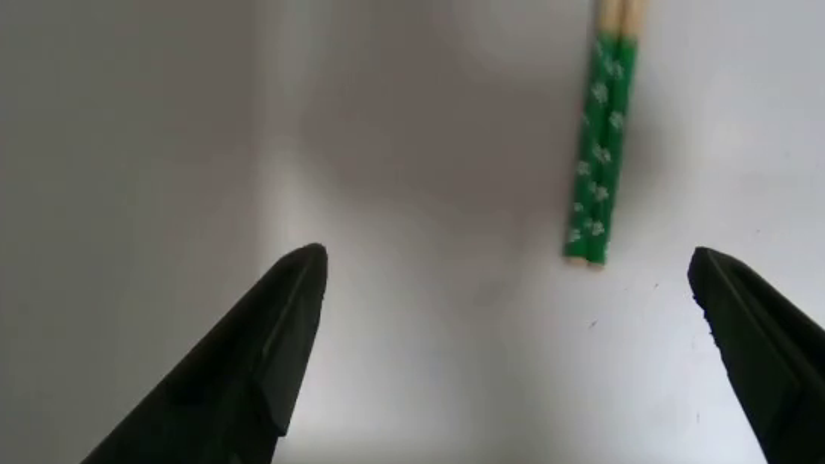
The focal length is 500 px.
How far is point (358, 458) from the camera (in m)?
0.21
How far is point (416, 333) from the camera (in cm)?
19.9
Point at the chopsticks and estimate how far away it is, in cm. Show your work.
Location: (602, 180)
Opposite edges: (580, 127), (624, 134)
Size in the image = √((624 - 580)² + (134 - 127)²) = 45 px
Physical size ≈ 1.6 cm
Depth = focal length · physical size / size in the image = 500 · 1.6 / 45 = 17.8 cm
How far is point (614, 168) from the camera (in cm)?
17.9
